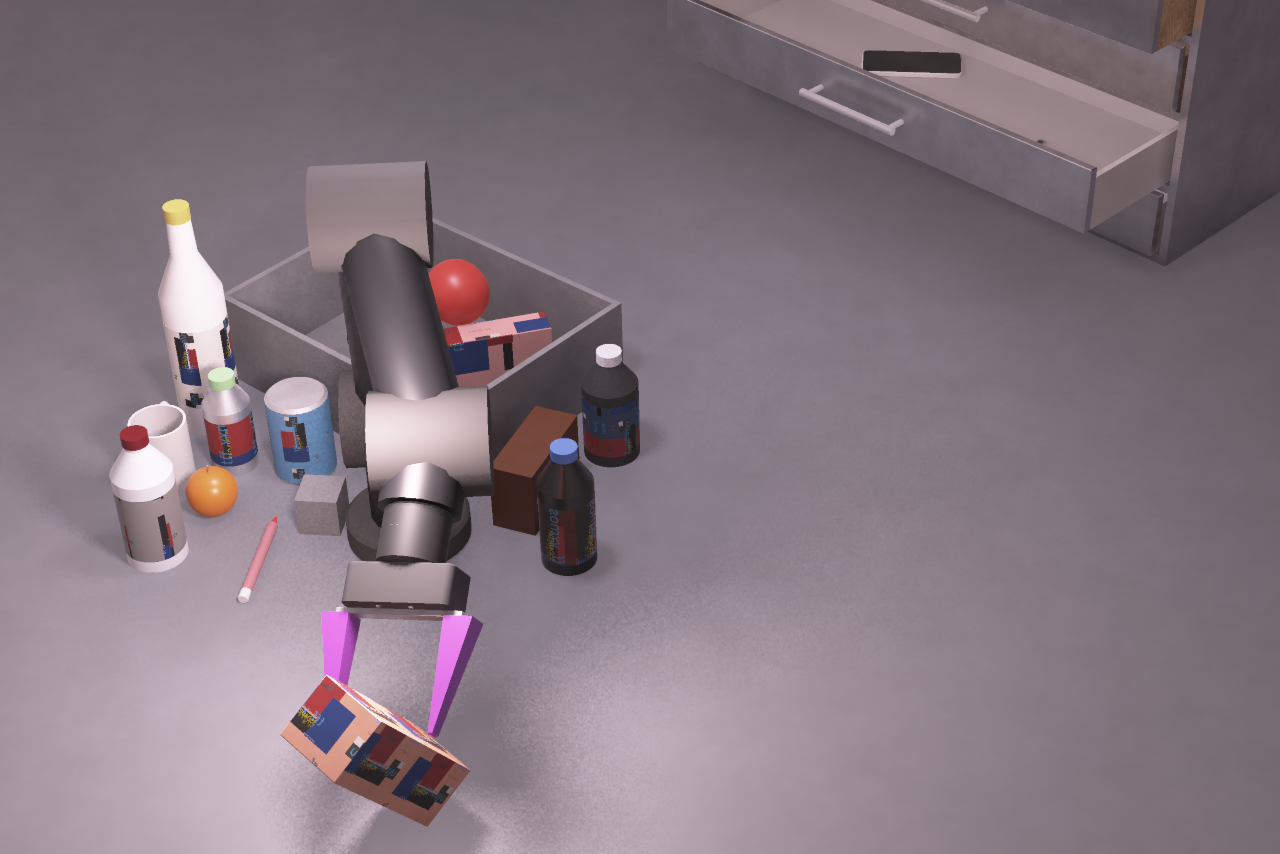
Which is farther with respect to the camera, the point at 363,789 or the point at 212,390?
the point at 212,390

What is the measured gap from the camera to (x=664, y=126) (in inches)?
124.94

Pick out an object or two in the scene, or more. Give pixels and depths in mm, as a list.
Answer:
- box [374, 752]: 1860 mm
- bottle [229, 424]: 2450 mm

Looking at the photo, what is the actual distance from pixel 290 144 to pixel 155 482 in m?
0.988

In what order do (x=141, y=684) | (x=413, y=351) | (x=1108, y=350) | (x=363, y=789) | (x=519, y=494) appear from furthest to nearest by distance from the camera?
(x=1108, y=350)
(x=519, y=494)
(x=141, y=684)
(x=413, y=351)
(x=363, y=789)

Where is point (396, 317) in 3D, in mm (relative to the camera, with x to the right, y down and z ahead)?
(-236, -106, 2035)

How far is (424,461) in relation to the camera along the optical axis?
1997mm

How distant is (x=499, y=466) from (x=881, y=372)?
0.552 meters

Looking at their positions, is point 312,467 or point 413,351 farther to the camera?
point 312,467

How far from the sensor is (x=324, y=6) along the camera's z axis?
3.538 meters

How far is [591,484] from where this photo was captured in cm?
228.8

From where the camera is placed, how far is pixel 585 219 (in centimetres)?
295.8

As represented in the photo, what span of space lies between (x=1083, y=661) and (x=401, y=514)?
74.6cm

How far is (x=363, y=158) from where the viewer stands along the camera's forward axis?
3.112 m

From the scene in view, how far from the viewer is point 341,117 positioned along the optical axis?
3217 mm

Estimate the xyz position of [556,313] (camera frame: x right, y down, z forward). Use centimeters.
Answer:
(-10.5, -14.3, 264.4)

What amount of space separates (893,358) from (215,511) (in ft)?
2.855

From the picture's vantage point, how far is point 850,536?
2.382 meters
